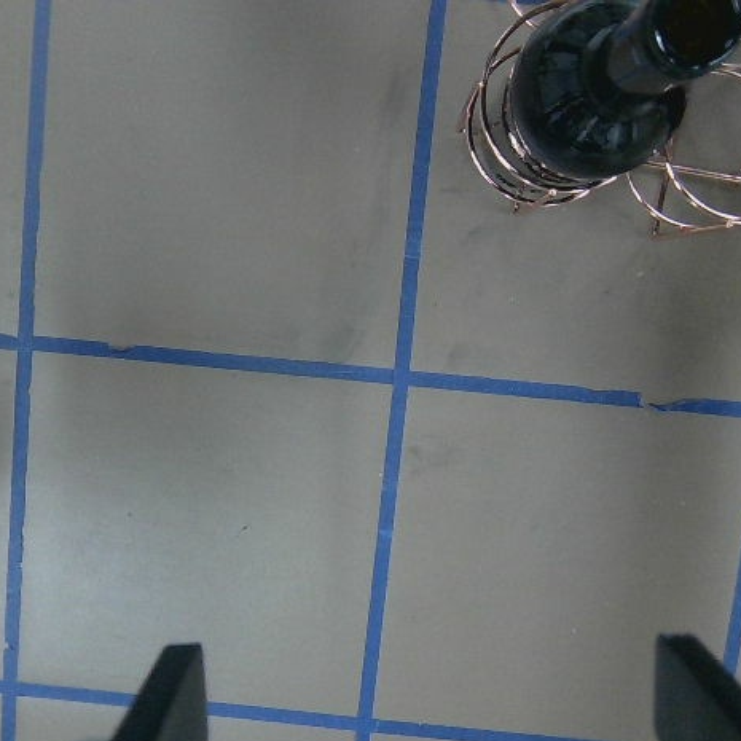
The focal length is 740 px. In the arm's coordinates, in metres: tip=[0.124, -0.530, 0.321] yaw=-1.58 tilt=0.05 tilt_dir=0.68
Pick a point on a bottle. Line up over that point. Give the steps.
Bottle: pixel (601, 70)
Where the gripper would land: (406, 445)
Offset right in the picture ≈ 0.068 m
Offset up in the picture ≈ 0.162 m
Picture right, in the arm's axes = (cos(yaw), sin(yaw)) = (cos(-1.58), sin(-1.58)) = (-0.009, -1.000)
Picture up, in the arm's axes = (-sin(yaw), cos(yaw)) = (1.000, -0.009)
Move = offset right × picture right + offset up × picture up = 0.068 × (-0.009, -1.000) + 0.162 × (1.000, -0.009) = (0.161, -0.069) m
New position = tip + move = (0.124, -0.530) + (0.161, -0.069) = (0.285, -0.599) m
Distance to move = √(0.161² + (-0.069)²) = 0.175 m
Lined up to begin with (within 0.02 m)? 0.175 ≥ 0.02, so no
